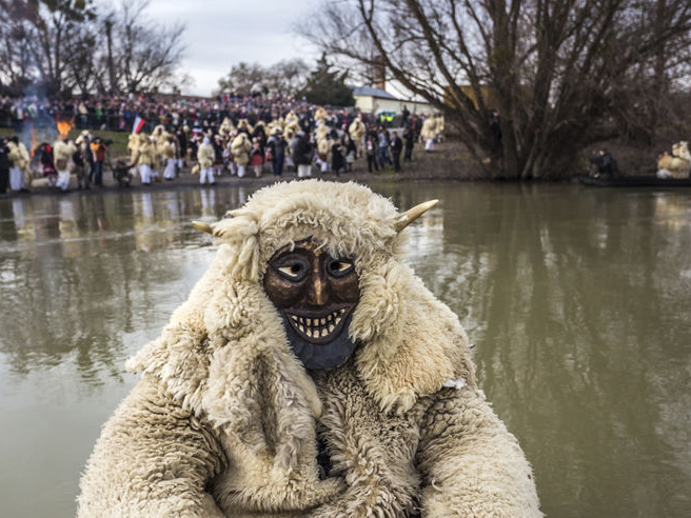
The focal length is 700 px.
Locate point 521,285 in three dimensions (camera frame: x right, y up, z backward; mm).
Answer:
(1684, -263, -6717)

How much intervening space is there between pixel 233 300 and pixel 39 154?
24.1m

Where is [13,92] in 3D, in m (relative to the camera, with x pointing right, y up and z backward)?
(-20.65, 10.33, -43.45)

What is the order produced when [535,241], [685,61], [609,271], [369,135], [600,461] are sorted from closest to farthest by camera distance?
1. [600,461]
2. [609,271]
3. [535,241]
4. [685,61]
5. [369,135]

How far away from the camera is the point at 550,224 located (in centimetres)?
1131

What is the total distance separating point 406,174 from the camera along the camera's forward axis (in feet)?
89.6

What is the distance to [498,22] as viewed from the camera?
22334 mm

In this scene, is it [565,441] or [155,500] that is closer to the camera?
[155,500]

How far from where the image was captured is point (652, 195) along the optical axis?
17.3 m

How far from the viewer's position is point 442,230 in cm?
1094

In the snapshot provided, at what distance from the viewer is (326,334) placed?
6.16 feet

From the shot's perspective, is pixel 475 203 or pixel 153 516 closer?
pixel 153 516

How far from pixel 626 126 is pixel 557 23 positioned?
3.99 m

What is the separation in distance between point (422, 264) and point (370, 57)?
55.3 feet

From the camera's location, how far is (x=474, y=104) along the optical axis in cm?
2447

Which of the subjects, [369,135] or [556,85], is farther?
[369,135]

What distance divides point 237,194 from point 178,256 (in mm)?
12426

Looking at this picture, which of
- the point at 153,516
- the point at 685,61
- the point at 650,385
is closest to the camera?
the point at 153,516

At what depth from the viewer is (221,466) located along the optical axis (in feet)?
6.05

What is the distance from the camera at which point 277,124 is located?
3094 cm

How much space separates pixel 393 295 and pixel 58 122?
3725cm

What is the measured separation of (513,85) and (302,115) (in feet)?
66.6

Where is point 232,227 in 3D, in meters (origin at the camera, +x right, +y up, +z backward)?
(-0.29, 0.08, -1.81)
